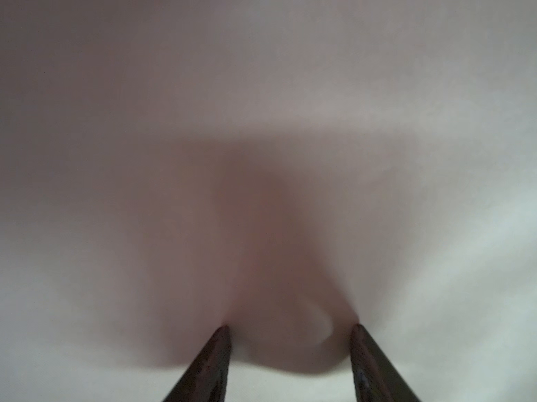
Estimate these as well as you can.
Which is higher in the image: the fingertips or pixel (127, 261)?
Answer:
In the image, pixel (127, 261) appears higher than the fingertips.
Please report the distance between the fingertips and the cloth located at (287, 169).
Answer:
Estimated at 64 mm.
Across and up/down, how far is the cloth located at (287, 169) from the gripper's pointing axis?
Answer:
It's 1 mm to the left and 63 mm up.
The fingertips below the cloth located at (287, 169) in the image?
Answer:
Yes.
